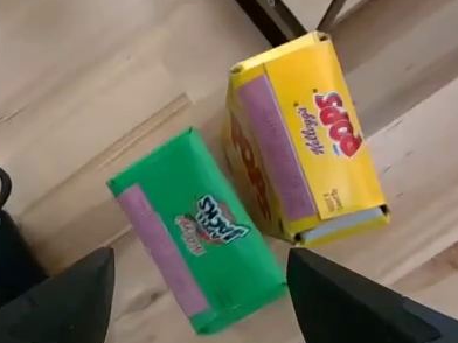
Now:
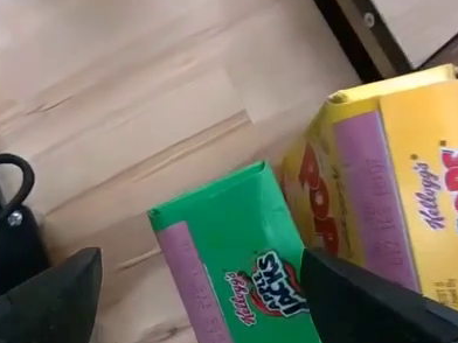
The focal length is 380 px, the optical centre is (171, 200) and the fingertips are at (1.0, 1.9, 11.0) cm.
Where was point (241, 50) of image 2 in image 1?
[173, 42]
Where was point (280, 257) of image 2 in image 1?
[215, 198]
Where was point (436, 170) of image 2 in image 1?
[313, 112]
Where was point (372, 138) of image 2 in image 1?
[264, 95]
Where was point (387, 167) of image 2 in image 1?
[278, 115]
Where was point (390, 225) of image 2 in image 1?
[287, 158]
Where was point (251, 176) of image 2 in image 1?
[183, 139]
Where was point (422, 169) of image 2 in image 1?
[303, 112]
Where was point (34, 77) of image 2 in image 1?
out of view
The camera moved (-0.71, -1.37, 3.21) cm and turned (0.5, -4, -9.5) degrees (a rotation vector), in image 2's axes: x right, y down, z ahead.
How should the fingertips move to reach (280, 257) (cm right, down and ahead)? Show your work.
Same point in image 1: (215, 198)
Lens distortion: small
Without the rotation = (215, 198) rotated by (-0.5, 4, 9.5) degrees = (241, 211)
Disparity in y = 211 - 257 = -46 px
Pixels from centre = 211 - 200 = 11 px
Depth = (focal length * move down - pixels from centre * move ahead) / disparity = (380 * (-1.37) - 11 * 3.21) / (-46) = (-520.6 - 35.31) / (-46) = -555.91 / (-46) = 12.1 cm
Right of the camera = (x - centre x) * depth / focal length = (280 - 171) * 12.1 / 380 = 3.5 cm
Down from the camera = (y - centre y) * depth / focal length = (257 - 200) * 12.1 / 380 = 1.8 cm
From the fingertips = (right, down, depth) - fingertips = (3.5, 1.8, 12.1) - (1.0, 1.9, 11.0) = (2.5, -0.1, 1.1) cm
Between the fingers? maybe
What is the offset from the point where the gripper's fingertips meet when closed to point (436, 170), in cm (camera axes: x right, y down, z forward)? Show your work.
Same point in image 1: (313, 112)
Lens distortion: small
Without the rotation = (313, 112) rotated by (-0.5, 4, 9.5) degrees = (357, 140)
Disparity in x = 357 - 436 = -79 px
Pixels from centre = 357 - 171 = 186 px
Depth = (focal length * move right - pixels from centre * move ahead) / disparity = (380 * (-0.71) - 186 * 3.21) / (-79) = (-269.8 - 597.06) / (-79) = -866.86 / (-79) = 11.0 cm
Right of the camera = (x - centre x) * depth / focal length = (436 - 171) * 11.0 / 380 = 7.7 cm
Down from the camera = (y - centre y) * depth / focal length = (170 - 200) * 11.0 / 380 = -0.9 cm
From the fingertips = (right, down, depth) - fingertips = (7.7, -0.9, 11.0) - (1.0, 1.9, 11.0) = (6.7, -2.8, 0.0) cm
Between the fingers? no
